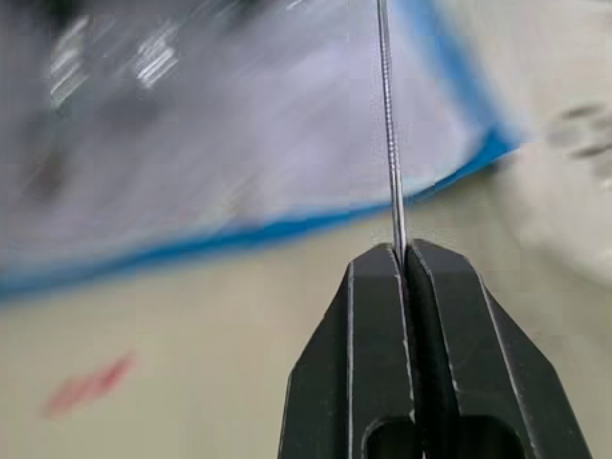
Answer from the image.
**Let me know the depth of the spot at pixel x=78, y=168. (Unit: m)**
Estimated at 0.175m.

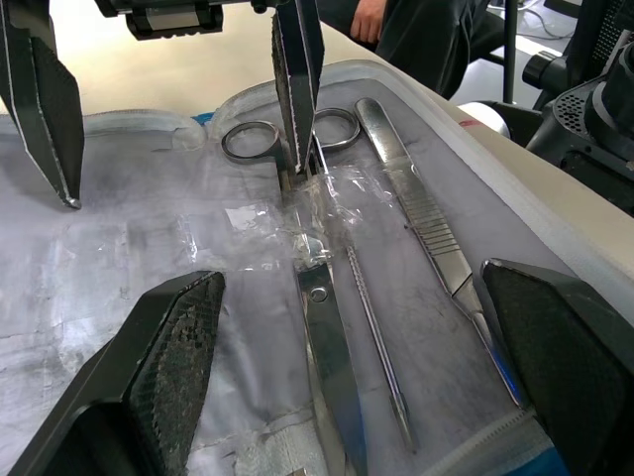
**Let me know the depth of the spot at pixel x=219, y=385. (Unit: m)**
Estimated at 0.088m.

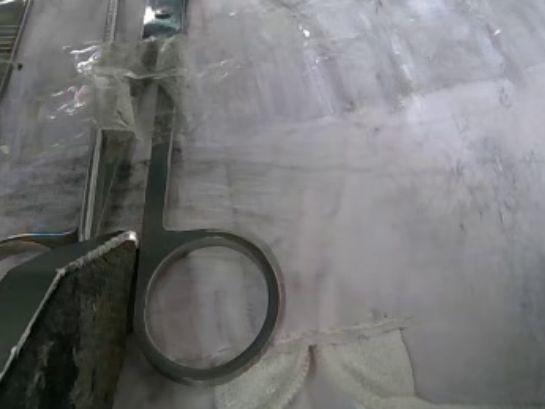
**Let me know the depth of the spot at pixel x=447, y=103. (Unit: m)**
Estimated at 0.121m.

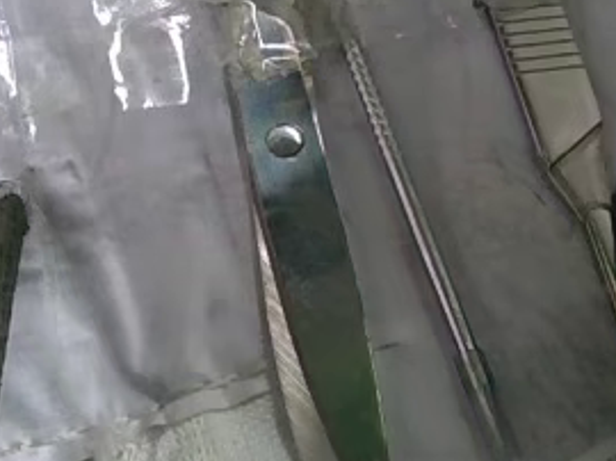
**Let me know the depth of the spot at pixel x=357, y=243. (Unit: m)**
Estimated at 0.101m.

